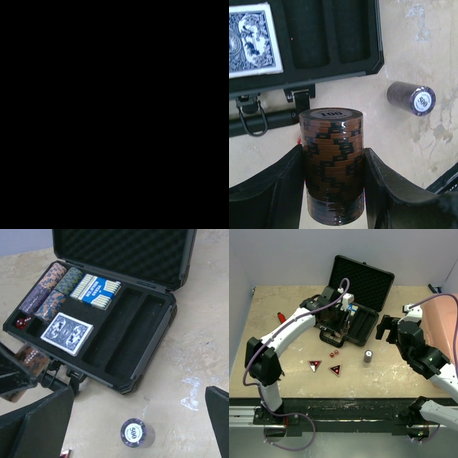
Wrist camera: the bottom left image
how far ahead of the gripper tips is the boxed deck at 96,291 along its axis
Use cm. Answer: 33.3 cm.
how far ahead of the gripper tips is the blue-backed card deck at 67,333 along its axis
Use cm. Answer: 25.2 cm.
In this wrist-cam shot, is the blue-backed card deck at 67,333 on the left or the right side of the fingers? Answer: Left.
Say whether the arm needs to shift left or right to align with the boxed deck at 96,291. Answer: Left.
